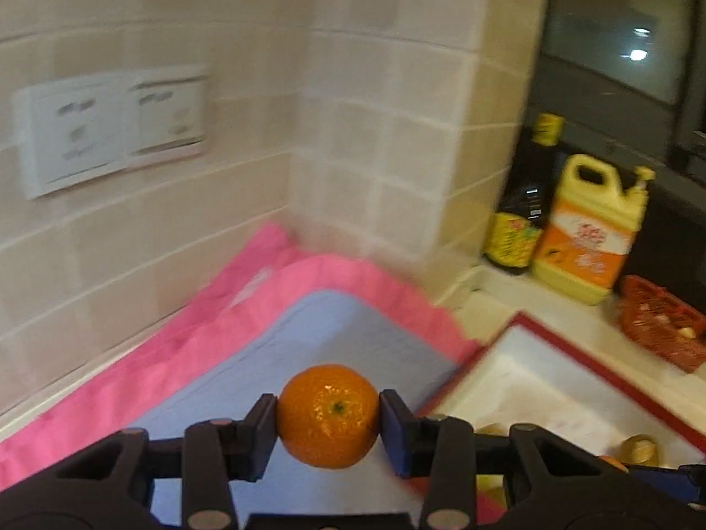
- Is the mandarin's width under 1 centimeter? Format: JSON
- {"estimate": false}
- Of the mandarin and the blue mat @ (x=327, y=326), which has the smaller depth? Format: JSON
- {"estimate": "mandarin"}
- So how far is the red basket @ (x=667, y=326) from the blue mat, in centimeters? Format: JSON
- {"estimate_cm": 51.3}
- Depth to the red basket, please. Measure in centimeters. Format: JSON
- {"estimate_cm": 45.7}
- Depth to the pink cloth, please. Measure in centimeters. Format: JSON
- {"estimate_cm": 38.1}
